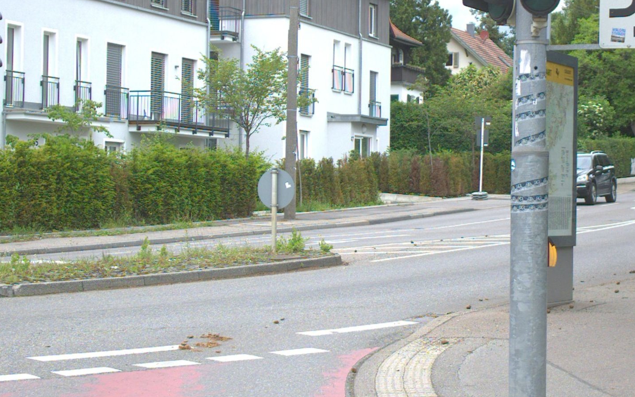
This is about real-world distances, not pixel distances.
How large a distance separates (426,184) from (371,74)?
33.9ft

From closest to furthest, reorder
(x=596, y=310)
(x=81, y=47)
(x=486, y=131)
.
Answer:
(x=596, y=310)
(x=81, y=47)
(x=486, y=131)

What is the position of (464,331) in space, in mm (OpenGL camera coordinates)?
(1320, -1190, -13737)

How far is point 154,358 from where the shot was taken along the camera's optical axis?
1221cm

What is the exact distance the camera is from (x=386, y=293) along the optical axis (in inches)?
709

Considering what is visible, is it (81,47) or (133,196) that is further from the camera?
(81,47)

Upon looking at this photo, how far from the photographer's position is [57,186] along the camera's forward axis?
3317 centimetres

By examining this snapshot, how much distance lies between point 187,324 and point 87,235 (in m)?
18.8

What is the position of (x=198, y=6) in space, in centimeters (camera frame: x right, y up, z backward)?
(-412, 662, -5279)

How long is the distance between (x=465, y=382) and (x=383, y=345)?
225 cm

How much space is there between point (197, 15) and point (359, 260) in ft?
98.6

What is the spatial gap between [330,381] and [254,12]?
49.4m

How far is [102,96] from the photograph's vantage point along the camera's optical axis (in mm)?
46609

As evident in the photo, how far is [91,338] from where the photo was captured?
43.3 feet

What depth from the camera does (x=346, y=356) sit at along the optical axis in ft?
40.9

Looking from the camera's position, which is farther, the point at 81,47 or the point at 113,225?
the point at 81,47

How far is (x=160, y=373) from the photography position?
11.3 meters

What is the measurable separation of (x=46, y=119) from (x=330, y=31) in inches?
822

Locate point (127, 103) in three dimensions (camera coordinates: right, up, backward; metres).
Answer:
(-6.04, 3.01, -48.31)

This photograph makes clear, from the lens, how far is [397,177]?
57.6 meters

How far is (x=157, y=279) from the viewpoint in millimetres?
18466

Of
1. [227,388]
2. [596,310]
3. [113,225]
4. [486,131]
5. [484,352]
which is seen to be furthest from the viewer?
[486,131]

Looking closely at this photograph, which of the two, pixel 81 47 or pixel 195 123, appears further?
pixel 195 123
